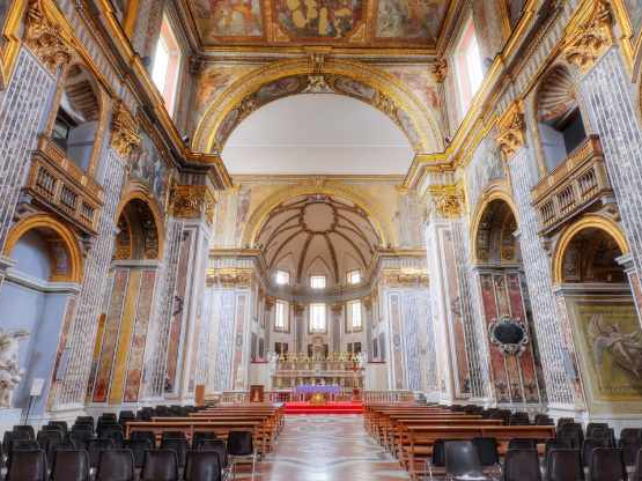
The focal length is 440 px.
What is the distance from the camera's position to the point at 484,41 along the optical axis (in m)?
11.9

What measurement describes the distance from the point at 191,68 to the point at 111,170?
23.2ft

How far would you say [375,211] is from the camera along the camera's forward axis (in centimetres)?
2432

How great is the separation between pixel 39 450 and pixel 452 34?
1576 centimetres

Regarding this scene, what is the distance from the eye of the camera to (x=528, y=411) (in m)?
10.7

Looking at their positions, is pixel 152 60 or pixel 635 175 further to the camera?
pixel 152 60

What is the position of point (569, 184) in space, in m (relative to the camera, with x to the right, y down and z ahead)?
(4.37, -0.99, 7.71)

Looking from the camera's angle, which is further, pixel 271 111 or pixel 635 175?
pixel 271 111

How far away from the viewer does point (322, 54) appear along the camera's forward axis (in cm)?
1550

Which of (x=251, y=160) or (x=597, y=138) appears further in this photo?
(x=251, y=160)

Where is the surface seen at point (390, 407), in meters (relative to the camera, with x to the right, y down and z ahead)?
(1.85, 4.46, 11.65)

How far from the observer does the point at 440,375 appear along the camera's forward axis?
13564mm

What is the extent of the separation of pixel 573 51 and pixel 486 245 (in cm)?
571

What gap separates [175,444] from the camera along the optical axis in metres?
4.98

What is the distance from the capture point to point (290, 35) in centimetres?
1570

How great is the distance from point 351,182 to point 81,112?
17030 millimetres

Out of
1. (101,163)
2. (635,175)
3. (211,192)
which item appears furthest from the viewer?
(211,192)

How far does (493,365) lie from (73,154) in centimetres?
1092

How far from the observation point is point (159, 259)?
11861mm

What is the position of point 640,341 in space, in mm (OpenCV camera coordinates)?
(5720, 1815, 7859)

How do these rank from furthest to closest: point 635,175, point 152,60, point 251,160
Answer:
point 251,160
point 152,60
point 635,175

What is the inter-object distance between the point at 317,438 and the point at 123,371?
4908 millimetres

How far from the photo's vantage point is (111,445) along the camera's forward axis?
4886 mm
